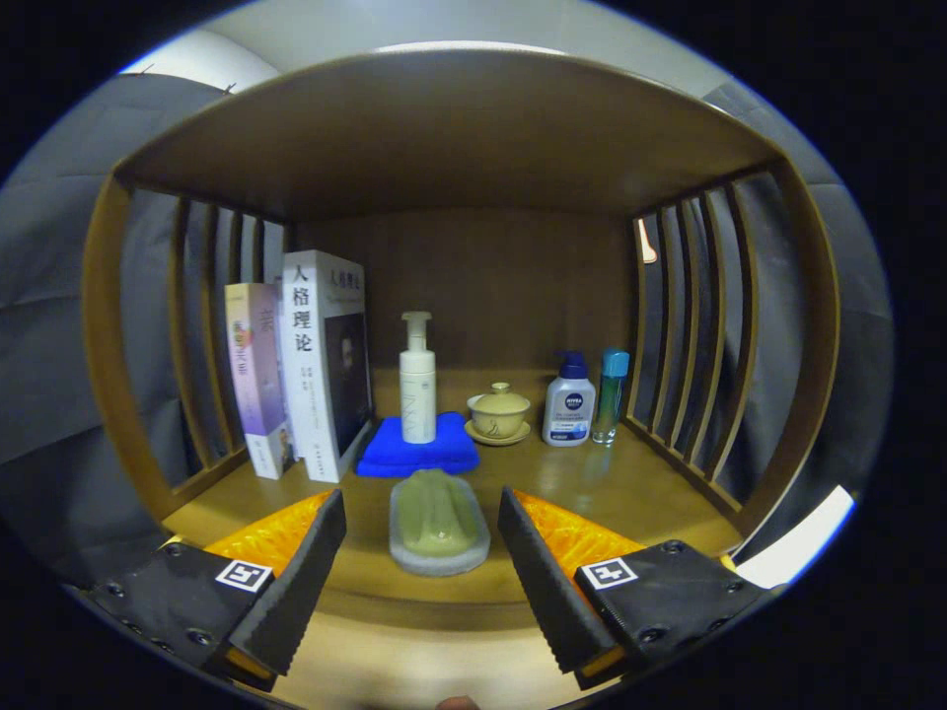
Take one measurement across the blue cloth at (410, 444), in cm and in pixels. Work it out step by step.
Actual size: about 12.0 cm
Edges: (367, 447), (472, 441)
Apparent size = sqrt((472 - 367)^2 + (447 - 441)^2) = 105 px
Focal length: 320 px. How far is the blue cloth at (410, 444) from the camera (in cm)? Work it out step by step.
Depth = focal length * actual size / apparent size = 320 * 12.0 / 105 = 36.6 cm
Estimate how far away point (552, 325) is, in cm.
43.8
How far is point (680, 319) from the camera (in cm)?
29.7
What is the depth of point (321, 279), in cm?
28.1
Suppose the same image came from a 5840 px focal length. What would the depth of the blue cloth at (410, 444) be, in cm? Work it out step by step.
Depth = focal length * actual size / apparent size = 5840 * 12.0 / 105 = 667.4 cm
